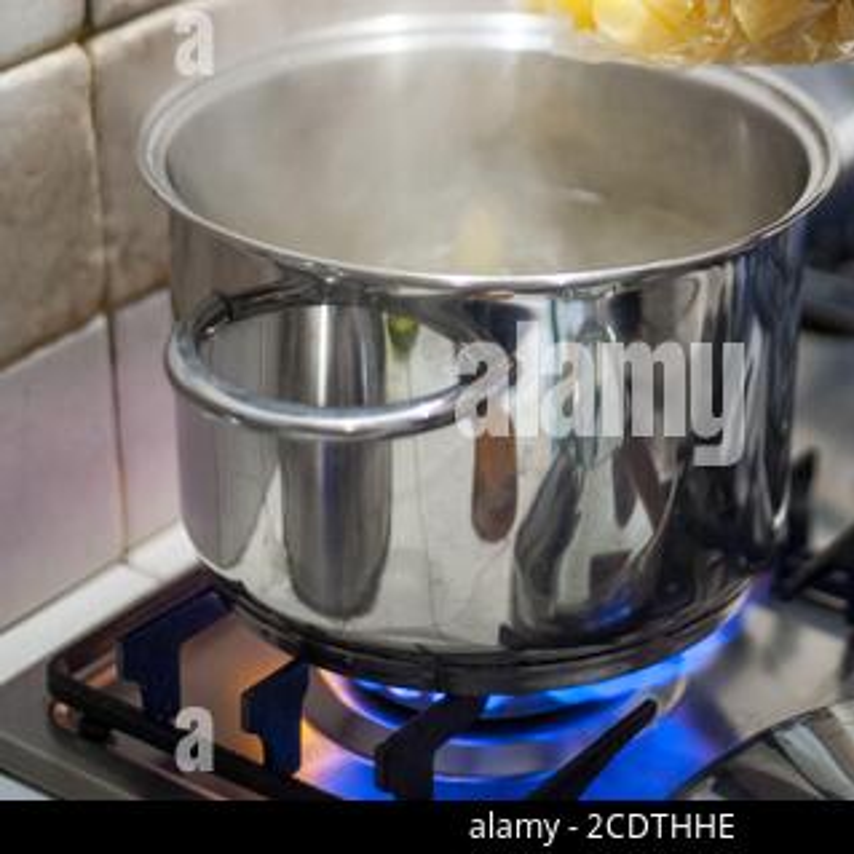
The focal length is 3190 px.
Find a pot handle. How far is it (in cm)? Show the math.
Location: (303, 416)
Opposite edges: (167, 349), (472, 410)
Size in the image = √((472 - 167)² + (410 - 349)²) = 311 px
True size ≈ 9.2 cm
Distance = focal length × true size / size in the image = 3190 × 9.2 / 311 = 94.4 cm
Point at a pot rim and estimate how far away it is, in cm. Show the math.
Location: (483, 38)
Opposite edges: (145, 124), (836, 161)
Size in the image = √((836 - 145)² + (161 - 124)²) = 692 px
True size ≈ 23.8 cm
Distance = focal length × true size / size in the image = 3190 × 23.8 / 692 = 109.7 cm
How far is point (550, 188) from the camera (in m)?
1.178
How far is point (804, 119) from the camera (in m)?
1.078
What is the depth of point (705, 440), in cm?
101.3
